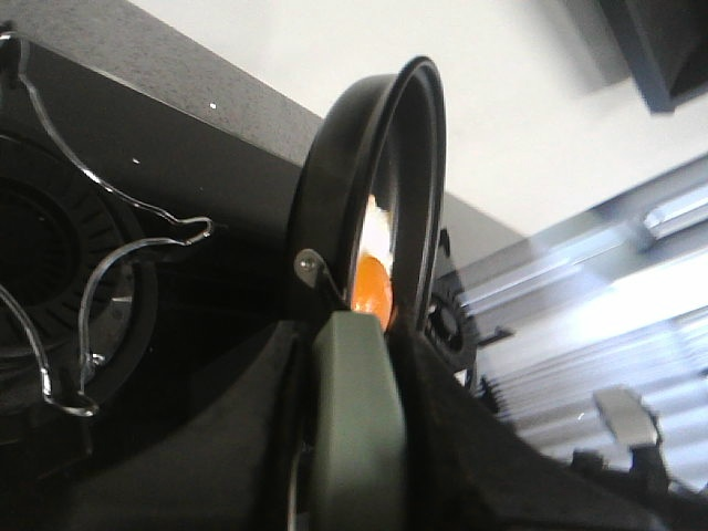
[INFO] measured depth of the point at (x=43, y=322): 25.7 cm.
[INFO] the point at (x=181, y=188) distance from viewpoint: 41.3 cm.
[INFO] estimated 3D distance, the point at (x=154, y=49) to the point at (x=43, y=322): 29.0 cm.
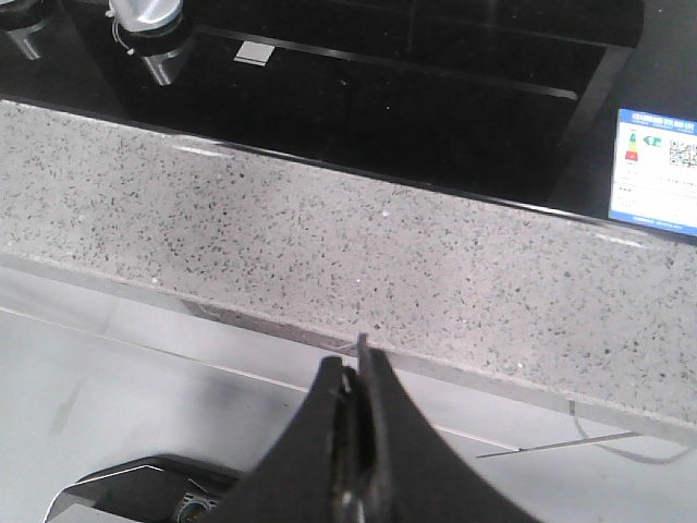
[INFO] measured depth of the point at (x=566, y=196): 26.3 cm.
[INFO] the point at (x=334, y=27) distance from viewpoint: 31.3 cm.
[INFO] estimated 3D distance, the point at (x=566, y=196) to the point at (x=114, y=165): 23.5 cm.
